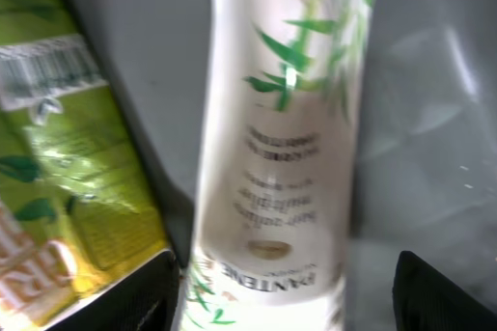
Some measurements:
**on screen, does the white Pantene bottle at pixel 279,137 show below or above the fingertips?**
Above.

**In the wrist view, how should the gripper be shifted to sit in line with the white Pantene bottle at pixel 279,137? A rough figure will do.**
0.00 m right, then 0.04 m up.

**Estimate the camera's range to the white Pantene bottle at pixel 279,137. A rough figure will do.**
About 0.08 m.

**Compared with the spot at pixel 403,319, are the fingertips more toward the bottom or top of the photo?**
Top.

